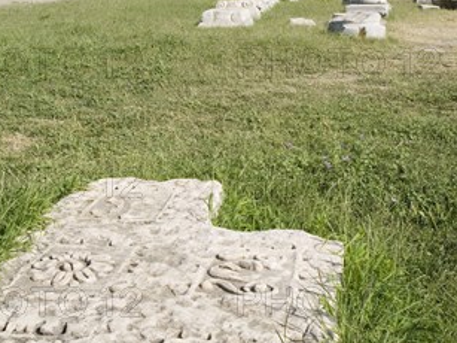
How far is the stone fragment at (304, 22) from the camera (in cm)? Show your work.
Edge pixels: (289, 21), (315, 23)
Physical size ~ 35.3 cm
Size in the image = sqrt((315 - 289)**2 + (23 - 21)**2) = 26 px
Focal length ~ 770 px
Distance from the camera = focal length * physical size / size in the image = 770 * 35.3 / 26 = 1045.4 cm
